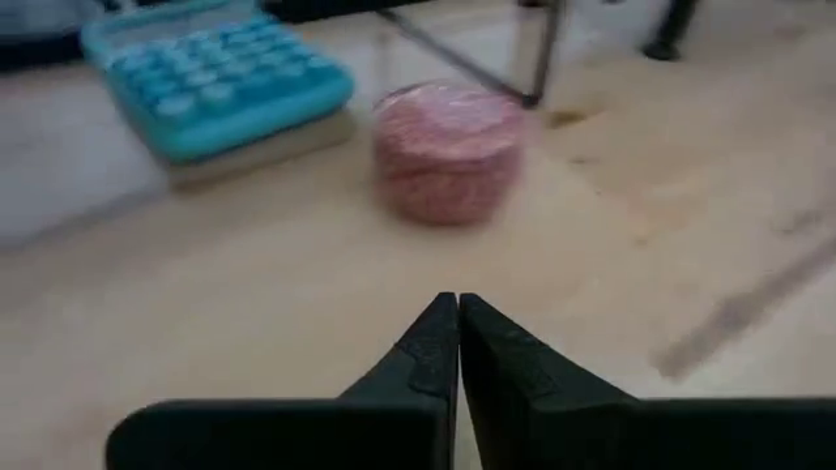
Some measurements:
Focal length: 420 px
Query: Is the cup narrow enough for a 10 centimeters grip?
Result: Yes.
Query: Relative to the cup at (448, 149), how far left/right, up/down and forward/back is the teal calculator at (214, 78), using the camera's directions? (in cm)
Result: 11.4 centimeters left, 4.6 centimeters up, 4.8 centimeters forward.
